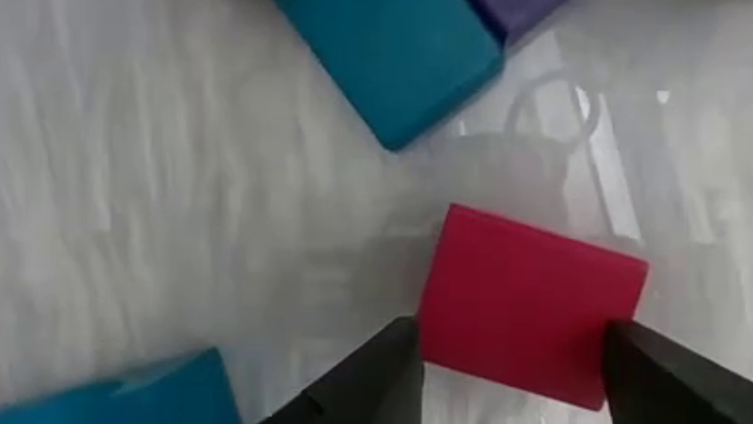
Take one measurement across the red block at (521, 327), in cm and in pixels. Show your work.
Physical size: about 2.9 cm
Endpoints: (504, 384), (550, 232)
Size in the image = sqrt((550 - 504)^2 + (384 - 232)^2) = 159 px
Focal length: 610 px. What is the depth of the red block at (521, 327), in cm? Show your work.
Distance = focal length * physical size / size in the image = 610 * 2.9 / 159 = 11.1 cm
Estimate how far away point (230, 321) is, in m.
0.14
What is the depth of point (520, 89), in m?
0.13
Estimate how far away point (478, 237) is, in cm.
10.8
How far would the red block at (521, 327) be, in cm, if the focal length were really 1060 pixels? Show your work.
Distance = focal length * physical size / size in the image = 1060 * 2.9 / 159 = 19.3 cm
